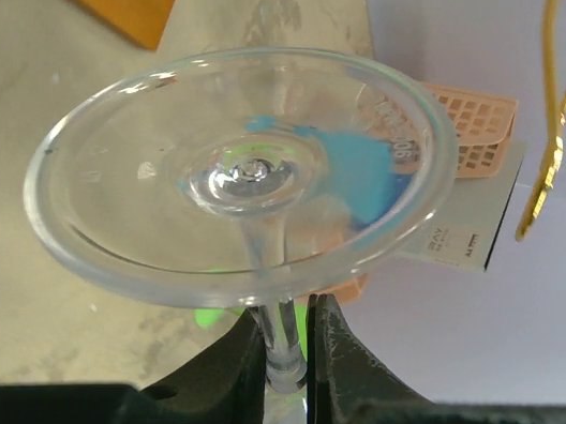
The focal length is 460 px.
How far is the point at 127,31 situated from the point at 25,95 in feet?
0.293

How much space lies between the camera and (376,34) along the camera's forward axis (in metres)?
0.840

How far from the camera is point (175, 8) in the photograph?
429 millimetres

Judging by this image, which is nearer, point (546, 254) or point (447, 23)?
point (447, 23)

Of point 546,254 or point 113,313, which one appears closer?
point 113,313

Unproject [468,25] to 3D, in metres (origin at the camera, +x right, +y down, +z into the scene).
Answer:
(0.303, -0.305, 0.731)

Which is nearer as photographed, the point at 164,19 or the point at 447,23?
the point at 164,19

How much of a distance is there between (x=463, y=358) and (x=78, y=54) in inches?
31.83

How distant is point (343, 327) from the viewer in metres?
0.114

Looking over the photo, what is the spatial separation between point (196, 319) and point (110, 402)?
0.585 m

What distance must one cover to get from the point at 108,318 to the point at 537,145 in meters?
0.832

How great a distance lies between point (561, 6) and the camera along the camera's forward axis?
632 millimetres

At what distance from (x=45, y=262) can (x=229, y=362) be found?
354 mm

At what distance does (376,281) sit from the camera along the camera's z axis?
99.1cm

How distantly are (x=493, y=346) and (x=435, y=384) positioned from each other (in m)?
0.135

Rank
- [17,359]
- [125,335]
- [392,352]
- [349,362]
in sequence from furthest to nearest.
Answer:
1. [392,352]
2. [125,335]
3. [17,359]
4. [349,362]

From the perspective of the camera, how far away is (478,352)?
33.46 inches

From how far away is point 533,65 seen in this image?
2.407 ft

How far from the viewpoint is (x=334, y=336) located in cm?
10.5

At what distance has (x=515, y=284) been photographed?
2.937 ft

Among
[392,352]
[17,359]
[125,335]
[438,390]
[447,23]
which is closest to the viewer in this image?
[17,359]

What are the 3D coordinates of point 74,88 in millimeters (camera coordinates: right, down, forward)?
(-159, -94, 370)

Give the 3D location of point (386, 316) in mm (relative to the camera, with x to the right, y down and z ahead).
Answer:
(217, 219, 944)
